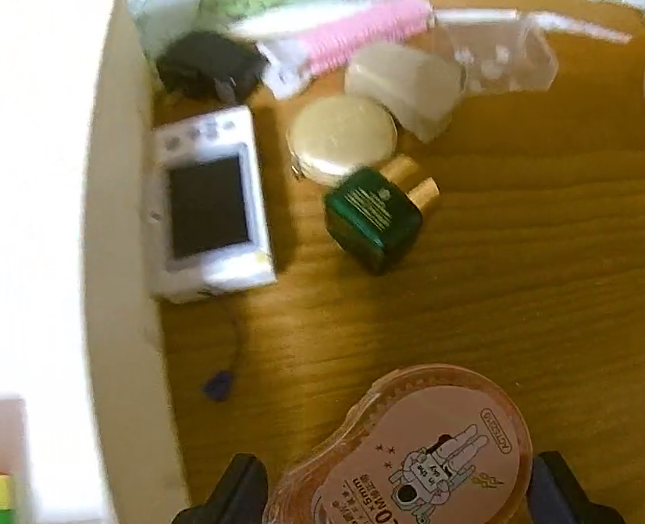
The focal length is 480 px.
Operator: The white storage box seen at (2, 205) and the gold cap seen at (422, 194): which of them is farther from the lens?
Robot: The white storage box.
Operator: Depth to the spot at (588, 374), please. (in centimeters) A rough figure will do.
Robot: 21 cm.
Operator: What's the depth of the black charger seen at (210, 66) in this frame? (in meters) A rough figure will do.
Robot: 0.24 m.
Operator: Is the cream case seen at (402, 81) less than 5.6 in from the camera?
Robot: Nope.
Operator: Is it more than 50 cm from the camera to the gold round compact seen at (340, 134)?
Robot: Nope.
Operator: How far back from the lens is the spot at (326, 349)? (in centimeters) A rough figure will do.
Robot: 21 cm.
